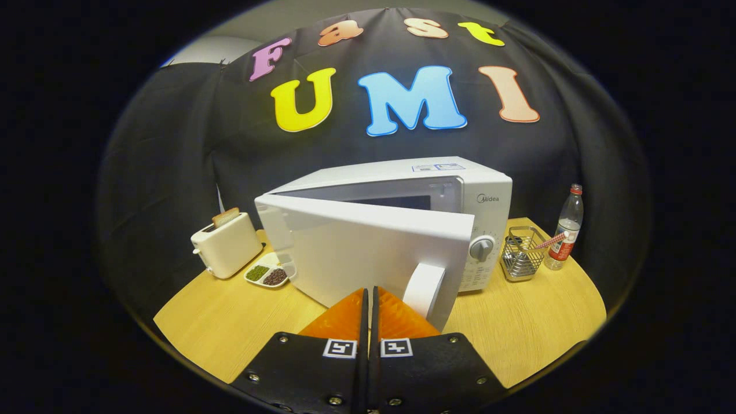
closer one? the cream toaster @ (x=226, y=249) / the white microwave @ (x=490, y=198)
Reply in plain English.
The closer one is the white microwave.
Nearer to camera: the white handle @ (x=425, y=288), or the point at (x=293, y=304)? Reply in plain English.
The nearer one is the white handle @ (x=425, y=288).
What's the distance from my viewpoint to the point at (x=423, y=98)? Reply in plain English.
51.1 cm, roughly.
